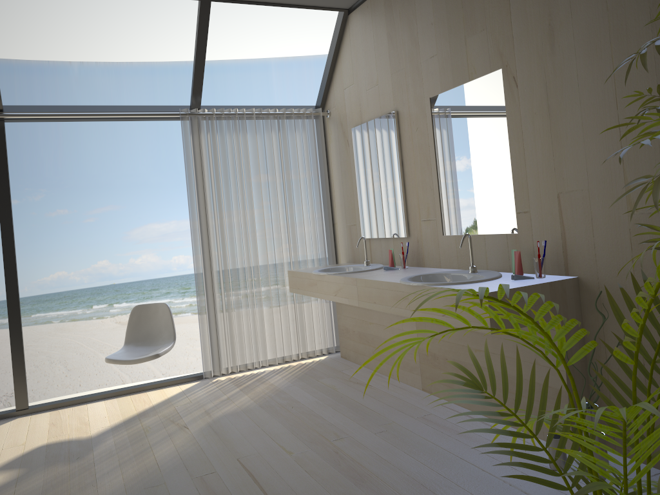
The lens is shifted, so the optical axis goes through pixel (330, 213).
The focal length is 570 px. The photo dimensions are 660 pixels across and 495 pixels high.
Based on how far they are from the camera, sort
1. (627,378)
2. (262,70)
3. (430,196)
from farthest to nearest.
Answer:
(262,70) → (430,196) → (627,378)

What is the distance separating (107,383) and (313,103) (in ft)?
28.2

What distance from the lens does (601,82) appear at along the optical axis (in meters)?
2.43

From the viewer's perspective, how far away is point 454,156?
339cm

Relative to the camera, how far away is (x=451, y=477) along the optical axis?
7.98 feet

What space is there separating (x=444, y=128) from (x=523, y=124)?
26.1 inches

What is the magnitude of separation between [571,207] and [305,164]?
8.50 feet

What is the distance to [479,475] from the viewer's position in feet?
7.96

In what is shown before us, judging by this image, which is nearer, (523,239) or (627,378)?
(627,378)

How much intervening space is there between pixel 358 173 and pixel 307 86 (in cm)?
1100

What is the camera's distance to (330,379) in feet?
13.5

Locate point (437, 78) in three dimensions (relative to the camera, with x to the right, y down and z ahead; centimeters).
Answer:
(66, -82, 347)

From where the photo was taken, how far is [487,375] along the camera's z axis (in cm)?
306

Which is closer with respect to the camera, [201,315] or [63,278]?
[201,315]

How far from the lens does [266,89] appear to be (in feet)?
48.7

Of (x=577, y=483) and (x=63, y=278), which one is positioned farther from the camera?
(x=63, y=278)

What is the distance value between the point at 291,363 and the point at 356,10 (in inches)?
112

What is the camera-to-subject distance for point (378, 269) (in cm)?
391

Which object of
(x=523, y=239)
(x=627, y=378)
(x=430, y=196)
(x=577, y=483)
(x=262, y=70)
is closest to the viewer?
(x=577, y=483)

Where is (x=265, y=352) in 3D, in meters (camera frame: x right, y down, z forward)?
(-0.51, 1.11, 4.54)

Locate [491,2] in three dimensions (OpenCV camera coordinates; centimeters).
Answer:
(85, -111, 300)

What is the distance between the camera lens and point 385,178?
408cm

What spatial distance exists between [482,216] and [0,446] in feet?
10.2
